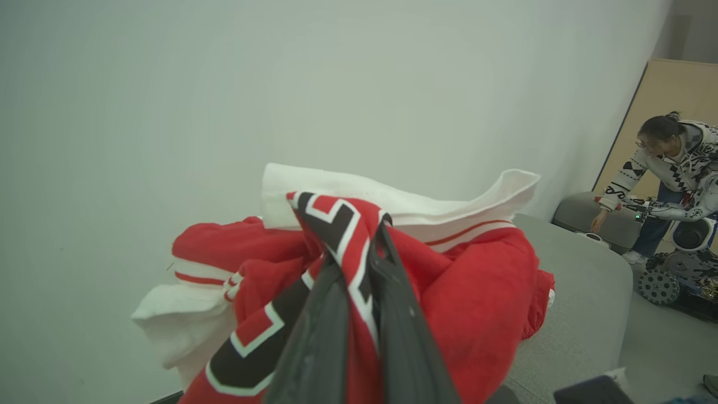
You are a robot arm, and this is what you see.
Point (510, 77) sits 90 cm from the camera.
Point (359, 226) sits 9 cm from the camera.
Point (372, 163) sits 66 cm from the camera.
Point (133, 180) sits 37 cm from the camera.
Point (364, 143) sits 62 cm from the camera.
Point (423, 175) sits 81 cm from the camera.
